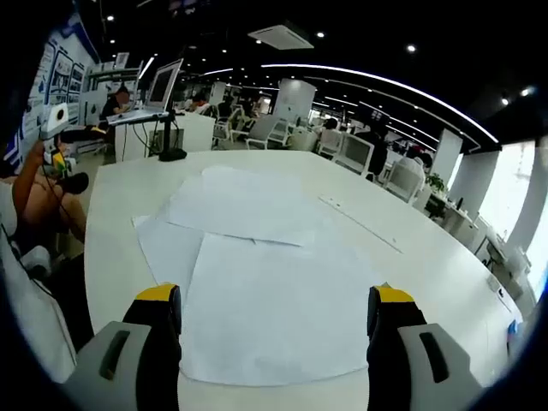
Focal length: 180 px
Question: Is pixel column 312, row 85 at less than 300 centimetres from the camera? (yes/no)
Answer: No

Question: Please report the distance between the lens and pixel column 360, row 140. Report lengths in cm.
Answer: About 183.8 centimetres.

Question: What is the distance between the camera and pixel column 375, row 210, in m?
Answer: That's 0.561 metres.

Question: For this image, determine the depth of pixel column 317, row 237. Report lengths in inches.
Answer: Looks like 13.6 inches.

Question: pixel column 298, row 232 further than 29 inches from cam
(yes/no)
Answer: No

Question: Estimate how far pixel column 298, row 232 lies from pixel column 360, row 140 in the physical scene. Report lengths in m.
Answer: Roughly 1.957 metres.

